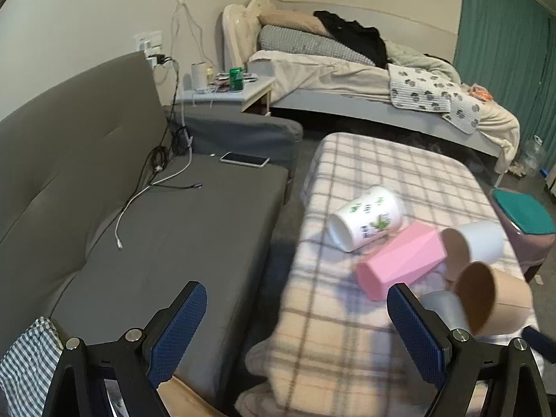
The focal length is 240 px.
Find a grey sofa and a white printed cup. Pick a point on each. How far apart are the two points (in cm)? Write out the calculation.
Grey sofa: at (108, 200), depth ~ 56.1 cm
White printed cup: at (366, 217), depth ~ 27.9 cm
Offset across the image ~ 64.0 cm
Depth offset = 56.1 - 27.9 = 28.2 cm
Distance = sqrt(offset across the image**2 + depth offset**2) = sqrt(64.0**2 + 28.2**2) = 69.9 cm
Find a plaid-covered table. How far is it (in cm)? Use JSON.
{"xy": [383, 168], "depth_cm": 47.0}
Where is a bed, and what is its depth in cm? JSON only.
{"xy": [383, 82], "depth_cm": 124.0}
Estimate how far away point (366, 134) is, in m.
1.609
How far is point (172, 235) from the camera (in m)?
0.566
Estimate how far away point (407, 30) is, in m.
1.927
